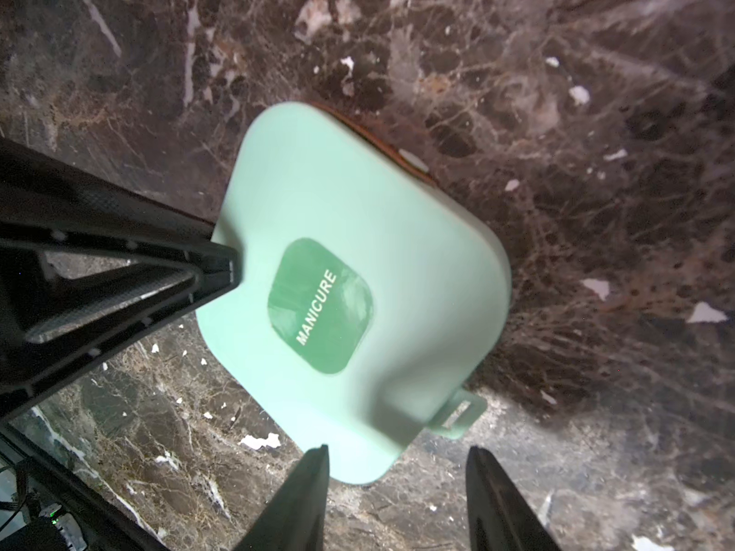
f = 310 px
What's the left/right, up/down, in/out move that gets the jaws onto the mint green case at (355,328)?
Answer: 0.6 inches to the left; 1.1 inches up; 1.0 inches forward
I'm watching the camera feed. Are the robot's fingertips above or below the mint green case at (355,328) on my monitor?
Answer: below
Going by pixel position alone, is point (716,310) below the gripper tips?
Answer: no
